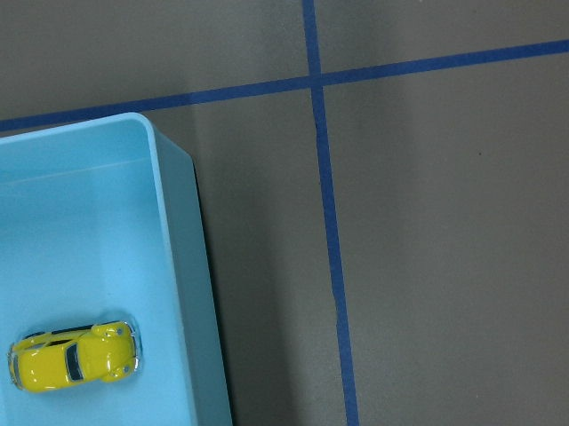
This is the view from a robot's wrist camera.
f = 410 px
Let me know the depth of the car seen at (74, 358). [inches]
13
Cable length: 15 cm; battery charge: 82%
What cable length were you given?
15 cm
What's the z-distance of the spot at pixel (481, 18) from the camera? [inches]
13
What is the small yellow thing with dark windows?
It is a toy car.
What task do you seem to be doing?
I may be putting a toy into a container or taking it out, though the photo alone doesn't make it certain.
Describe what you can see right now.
A light blue open container with a yellow object inside sits on a grey surface marked with crossing dark blue lines.
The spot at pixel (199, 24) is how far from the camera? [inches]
14
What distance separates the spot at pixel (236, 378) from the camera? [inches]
14
